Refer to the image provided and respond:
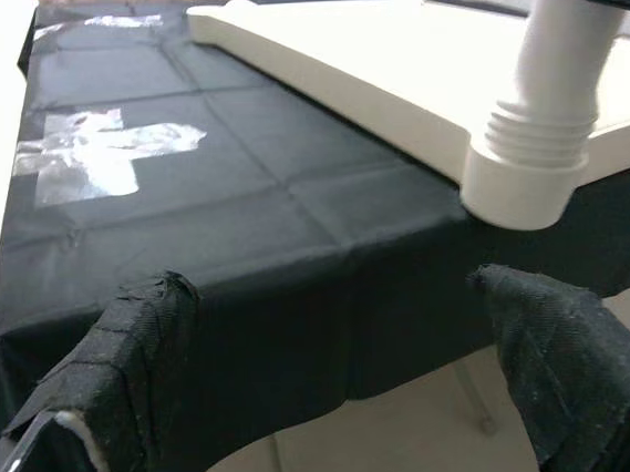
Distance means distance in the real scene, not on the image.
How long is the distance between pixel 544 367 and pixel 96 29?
0.728 metres

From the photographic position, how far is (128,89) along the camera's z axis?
1.387 feet

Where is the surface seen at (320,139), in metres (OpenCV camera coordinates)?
(0.005, -0.074, 0.348)

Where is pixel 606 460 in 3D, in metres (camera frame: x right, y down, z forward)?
(0.041, 0.031, 0.063)

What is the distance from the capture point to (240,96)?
419 millimetres

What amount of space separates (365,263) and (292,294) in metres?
0.042

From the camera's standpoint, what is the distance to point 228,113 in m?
0.383

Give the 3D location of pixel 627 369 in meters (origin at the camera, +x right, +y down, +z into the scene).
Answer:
(0.043, 0.019, 0.062)

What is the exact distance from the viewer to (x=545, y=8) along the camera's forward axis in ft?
0.668

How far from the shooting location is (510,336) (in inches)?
3.44

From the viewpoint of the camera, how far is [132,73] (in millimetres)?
467

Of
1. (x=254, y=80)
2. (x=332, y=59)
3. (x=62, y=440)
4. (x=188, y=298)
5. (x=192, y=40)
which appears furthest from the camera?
(x=192, y=40)

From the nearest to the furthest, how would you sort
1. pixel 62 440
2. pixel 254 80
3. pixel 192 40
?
pixel 62 440, pixel 254 80, pixel 192 40

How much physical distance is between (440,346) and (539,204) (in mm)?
109

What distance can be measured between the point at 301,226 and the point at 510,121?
0.393ft

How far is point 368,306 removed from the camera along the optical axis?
0.249m

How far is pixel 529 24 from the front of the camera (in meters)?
0.214

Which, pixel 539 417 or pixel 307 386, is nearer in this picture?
pixel 539 417

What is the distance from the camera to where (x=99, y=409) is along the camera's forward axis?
6.1 centimetres

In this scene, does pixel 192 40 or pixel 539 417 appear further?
pixel 192 40

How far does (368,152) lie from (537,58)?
0.448 feet

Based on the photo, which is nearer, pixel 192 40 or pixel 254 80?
pixel 254 80

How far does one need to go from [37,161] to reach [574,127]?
31.7cm
